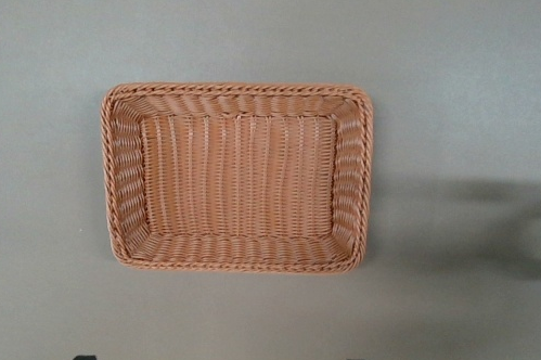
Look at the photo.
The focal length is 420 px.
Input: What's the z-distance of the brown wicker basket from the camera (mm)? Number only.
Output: 601
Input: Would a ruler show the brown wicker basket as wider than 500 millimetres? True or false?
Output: False.
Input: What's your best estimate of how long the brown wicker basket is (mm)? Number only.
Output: 345
